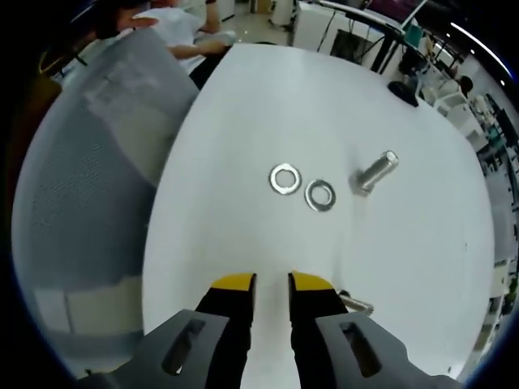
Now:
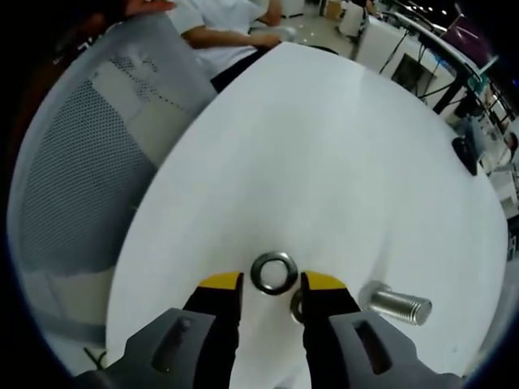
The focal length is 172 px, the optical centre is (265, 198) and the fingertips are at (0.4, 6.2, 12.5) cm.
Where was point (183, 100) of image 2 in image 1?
[173, 105]
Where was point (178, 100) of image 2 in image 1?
[166, 107]
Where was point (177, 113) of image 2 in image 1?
[165, 122]
